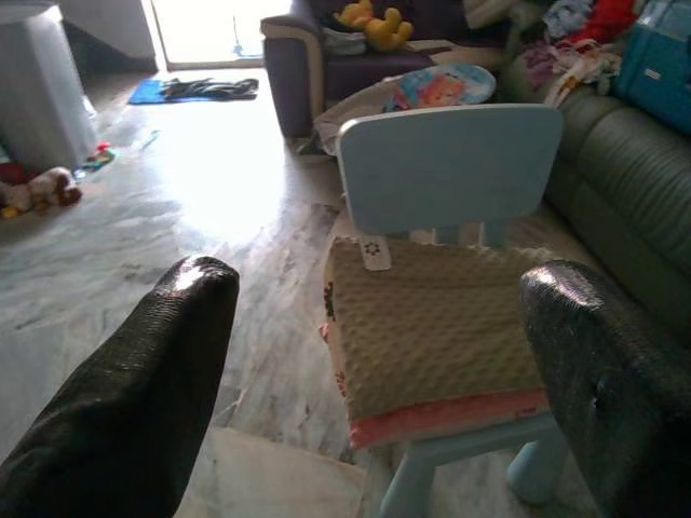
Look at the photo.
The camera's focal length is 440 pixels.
- what depth is the pillow located at (437, 336) at
I need it in centimeters.
- 62.2 cm.
- Tell me how far into the scene point (539, 477) sits, measured from the camera. I need it in centimeters.
- 81.1 cm.
- Need depth of point (595, 96) from the camera. I need it in centimeters.
- 130.4 cm.
- What's the camera depth reading for point (538, 145) in centimeters?
- 71.2 cm.
- is point (506, 330) closer than 100 cm to the camera
Write 1 for yes and 0 for no.
- 1
- Determine the distance from the pillow located at (437, 336) to point (539, 477). I need it in centimeters.
- 41.3 cm.
